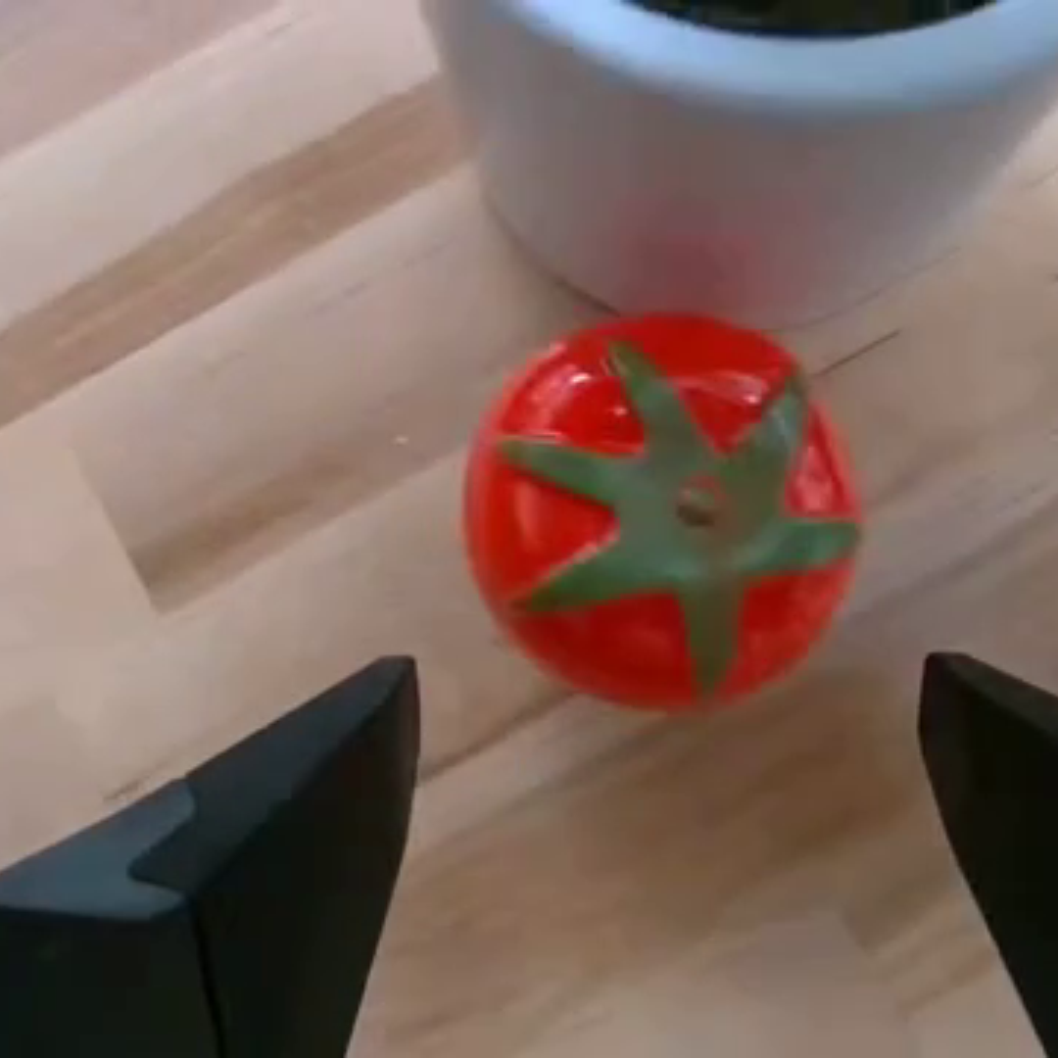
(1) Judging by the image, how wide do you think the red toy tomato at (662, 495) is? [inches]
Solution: 1.9in
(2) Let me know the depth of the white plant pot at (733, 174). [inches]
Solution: 4.2in
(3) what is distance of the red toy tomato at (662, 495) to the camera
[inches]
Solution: 4.5in
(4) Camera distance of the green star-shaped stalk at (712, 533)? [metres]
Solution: 0.115m
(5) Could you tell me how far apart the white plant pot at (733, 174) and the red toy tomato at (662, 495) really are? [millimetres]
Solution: 37mm
